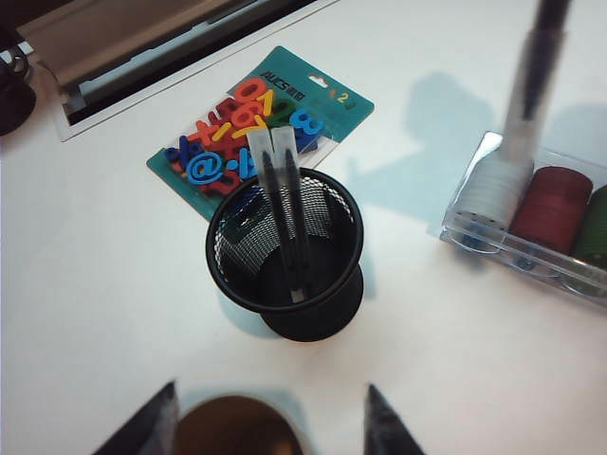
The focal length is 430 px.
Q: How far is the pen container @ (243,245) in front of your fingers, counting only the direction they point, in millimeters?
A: 186 millimeters
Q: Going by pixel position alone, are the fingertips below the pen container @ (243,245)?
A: yes
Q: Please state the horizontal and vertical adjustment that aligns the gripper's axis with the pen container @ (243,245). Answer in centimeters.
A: 3.9 centimeters left, 7.3 centimeters down
